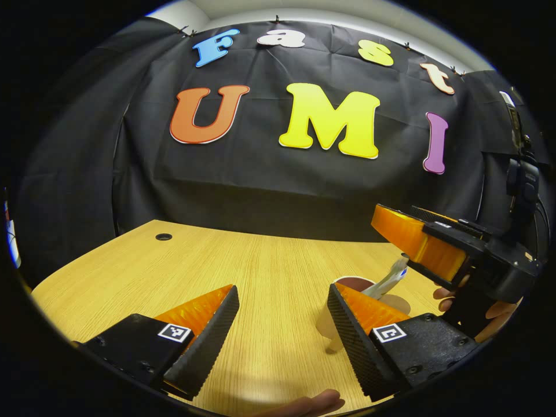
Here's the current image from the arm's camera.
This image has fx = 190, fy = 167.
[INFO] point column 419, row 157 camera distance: 51 cm
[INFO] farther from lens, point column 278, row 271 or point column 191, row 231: point column 191, row 231
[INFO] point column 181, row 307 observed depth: 9 cm
